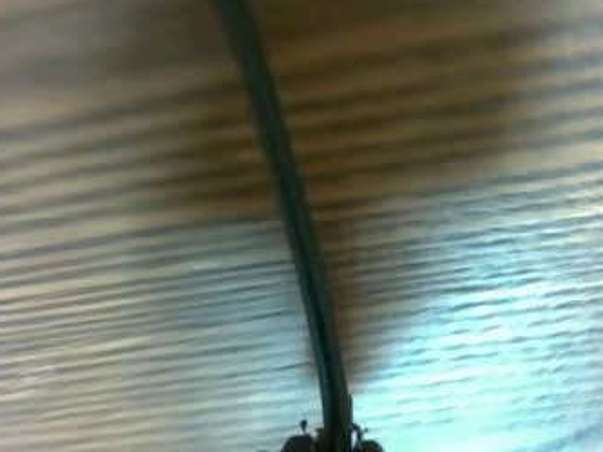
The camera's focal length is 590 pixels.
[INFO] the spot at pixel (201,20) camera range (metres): 0.09
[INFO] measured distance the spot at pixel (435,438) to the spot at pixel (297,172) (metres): 0.06
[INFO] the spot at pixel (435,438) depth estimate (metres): 0.11
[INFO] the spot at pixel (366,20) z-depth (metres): 0.08
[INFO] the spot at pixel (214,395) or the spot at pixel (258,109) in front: spot at pixel (258,109)
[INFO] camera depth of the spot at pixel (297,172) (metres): 0.09
